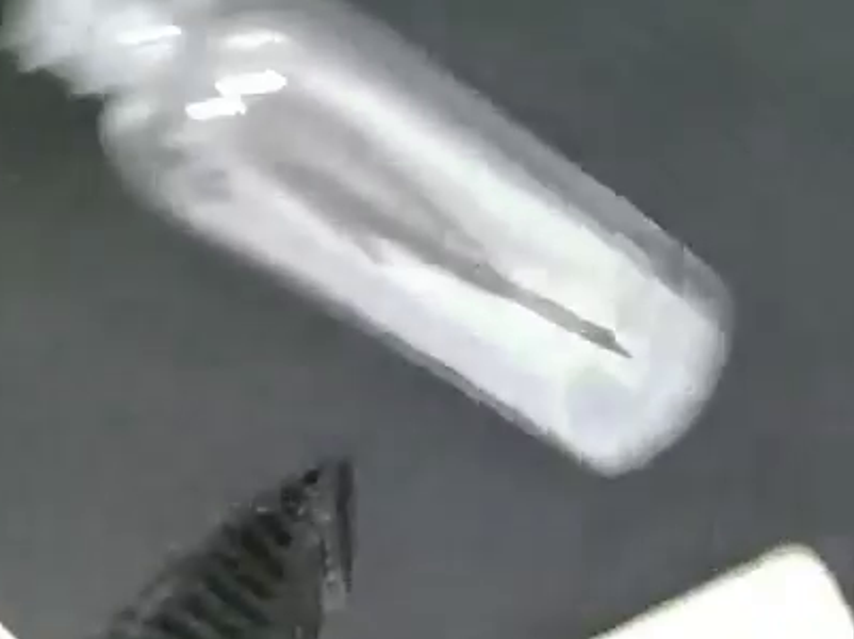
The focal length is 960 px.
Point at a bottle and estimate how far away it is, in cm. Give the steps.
Position in the image: (271, 120)
Endpoints: (301, 287), (437, 68)
Size in the image = √((437 - 301)² + (287 - 68)²) = 258 px
Real size ≈ 4.8 cm
Depth = focal length × real size / size in the image = 960 × 4.8 / 258 = 17.9 cm
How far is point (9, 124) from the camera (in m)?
0.166
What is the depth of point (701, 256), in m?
0.189
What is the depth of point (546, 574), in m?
0.226
